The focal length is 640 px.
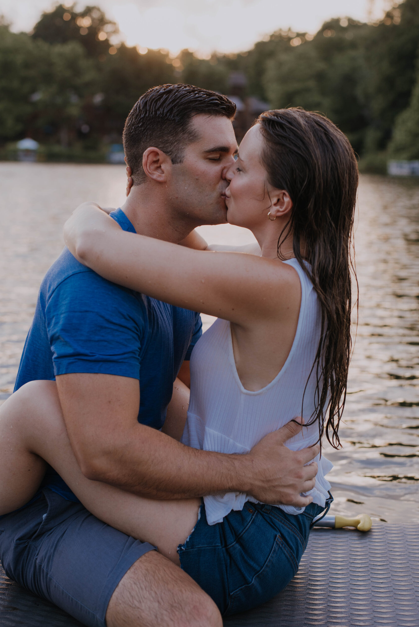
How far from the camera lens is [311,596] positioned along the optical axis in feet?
8.85

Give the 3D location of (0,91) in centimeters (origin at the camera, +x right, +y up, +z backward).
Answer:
(-2334, 2481, -7121)

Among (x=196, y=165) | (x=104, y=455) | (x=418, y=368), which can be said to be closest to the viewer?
(x=104, y=455)

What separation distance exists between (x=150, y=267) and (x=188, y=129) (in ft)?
3.23

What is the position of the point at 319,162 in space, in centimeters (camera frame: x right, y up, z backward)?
(39, 54, -228)

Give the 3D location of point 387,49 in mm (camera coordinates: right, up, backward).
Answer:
(15971, 23734, -57273)

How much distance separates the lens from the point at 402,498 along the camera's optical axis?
185 inches

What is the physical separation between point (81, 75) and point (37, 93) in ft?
19.2

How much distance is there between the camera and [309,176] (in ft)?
7.52

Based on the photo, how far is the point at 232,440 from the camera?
244cm

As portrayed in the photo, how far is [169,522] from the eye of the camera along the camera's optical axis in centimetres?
231

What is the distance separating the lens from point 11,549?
2444 millimetres

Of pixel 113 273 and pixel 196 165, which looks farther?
pixel 196 165

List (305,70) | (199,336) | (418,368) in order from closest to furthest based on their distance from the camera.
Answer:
(199,336) < (418,368) < (305,70)

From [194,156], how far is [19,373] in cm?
125

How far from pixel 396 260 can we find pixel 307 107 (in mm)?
58108

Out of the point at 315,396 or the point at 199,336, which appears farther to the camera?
the point at 199,336

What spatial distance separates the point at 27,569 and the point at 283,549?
973 millimetres

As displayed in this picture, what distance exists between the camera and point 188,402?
3337 mm

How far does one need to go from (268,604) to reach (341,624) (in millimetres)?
302

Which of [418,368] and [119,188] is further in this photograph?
[119,188]

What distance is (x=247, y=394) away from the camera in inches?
91.0

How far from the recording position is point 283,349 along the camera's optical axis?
7.48ft
